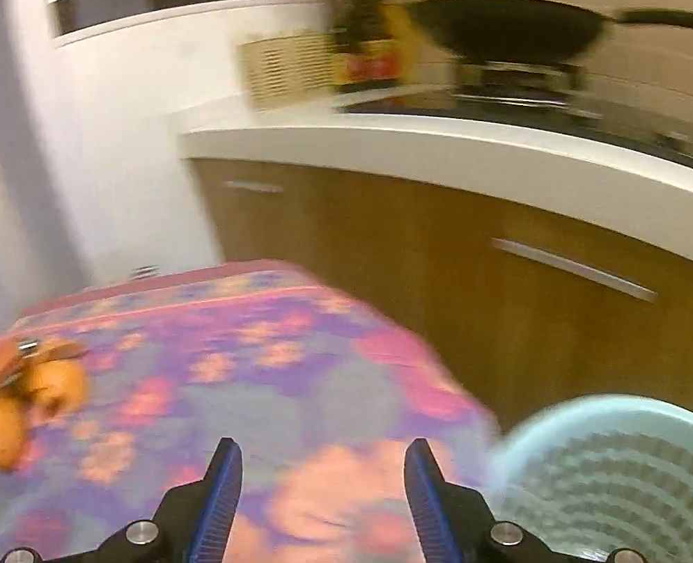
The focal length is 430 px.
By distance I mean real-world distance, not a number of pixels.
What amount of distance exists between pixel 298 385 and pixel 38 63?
0.688 meters

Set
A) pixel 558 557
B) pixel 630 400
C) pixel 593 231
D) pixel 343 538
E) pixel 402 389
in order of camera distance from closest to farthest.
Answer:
pixel 558 557 < pixel 343 538 < pixel 402 389 < pixel 630 400 < pixel 593 231

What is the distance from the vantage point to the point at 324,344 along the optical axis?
29.2 centimetres

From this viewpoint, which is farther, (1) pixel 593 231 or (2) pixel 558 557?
(1) pixel 593 231

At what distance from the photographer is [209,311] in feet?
1.173

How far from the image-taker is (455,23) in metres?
0.501

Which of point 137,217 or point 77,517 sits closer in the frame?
point 77,517

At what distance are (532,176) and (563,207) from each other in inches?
1.40

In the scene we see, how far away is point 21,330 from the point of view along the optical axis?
0.404 m

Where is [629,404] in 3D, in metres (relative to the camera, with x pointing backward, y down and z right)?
(-0.272, 0.086, 0.223)

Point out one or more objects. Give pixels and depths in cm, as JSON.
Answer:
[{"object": "pale blue perforated waste basket", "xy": [670, 509], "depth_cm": 25.9}]

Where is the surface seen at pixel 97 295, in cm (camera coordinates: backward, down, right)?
(-43.4, 0.7, -28.5)

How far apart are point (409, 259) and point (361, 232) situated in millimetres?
76

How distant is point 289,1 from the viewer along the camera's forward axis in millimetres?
808

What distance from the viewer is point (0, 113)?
705 millimetres

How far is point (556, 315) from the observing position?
372 millimetres

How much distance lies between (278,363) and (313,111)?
0.471 metres

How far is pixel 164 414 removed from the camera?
0.255 m
